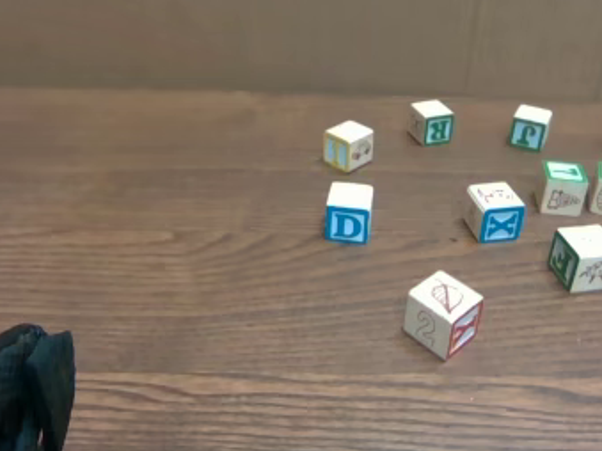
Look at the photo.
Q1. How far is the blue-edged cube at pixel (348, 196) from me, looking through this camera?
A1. ~39.9 centimetres.

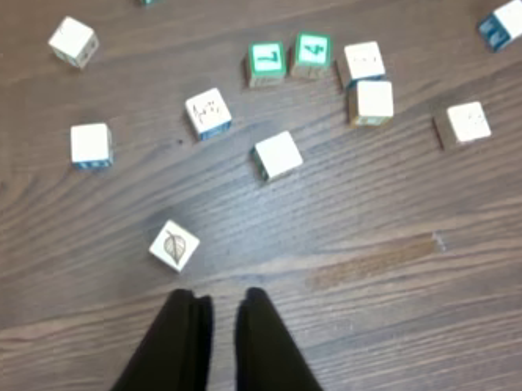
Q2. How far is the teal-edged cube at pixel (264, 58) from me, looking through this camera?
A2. ~44.3 centimetres.

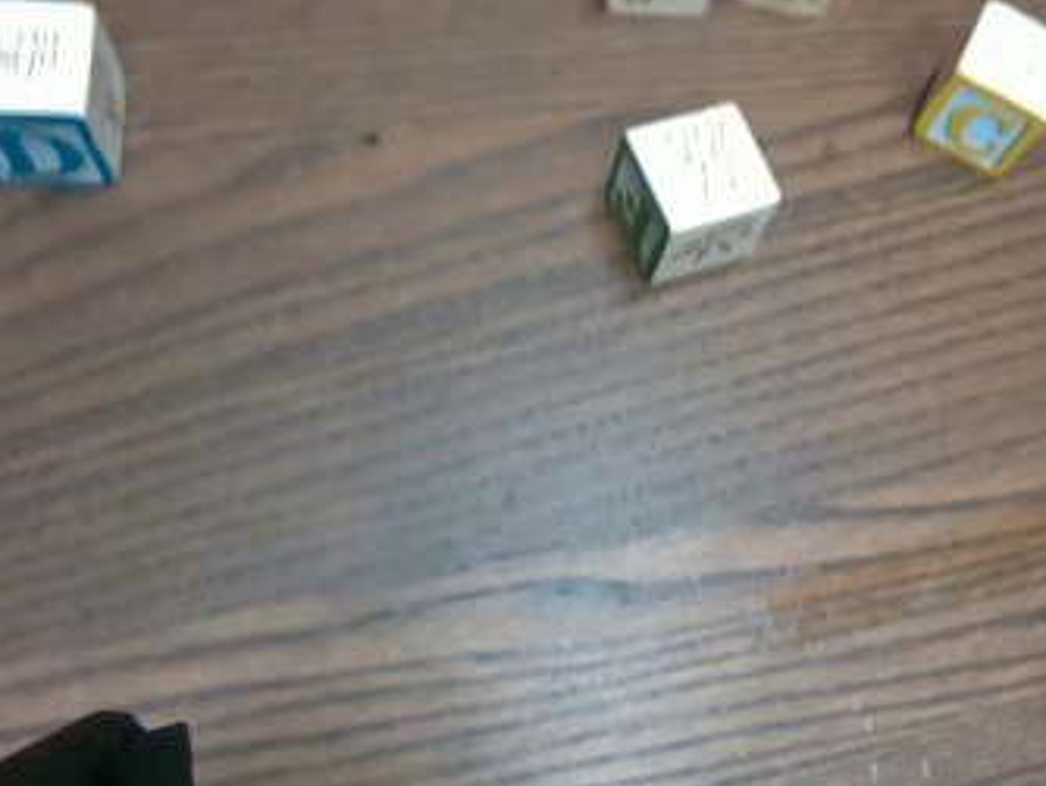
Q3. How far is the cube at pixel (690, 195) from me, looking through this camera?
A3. ~24.4 centimetres.

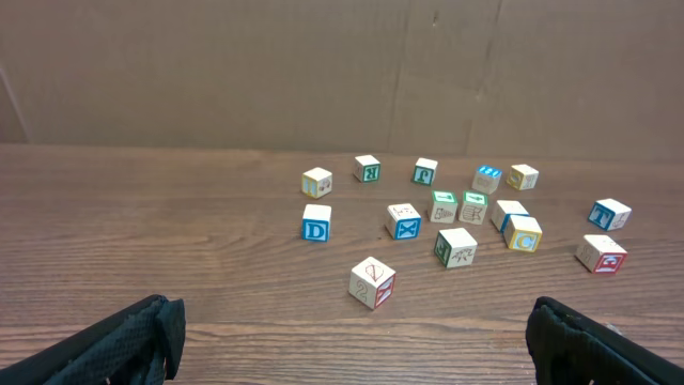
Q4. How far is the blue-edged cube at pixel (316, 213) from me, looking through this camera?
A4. ~39.5 centimetres.

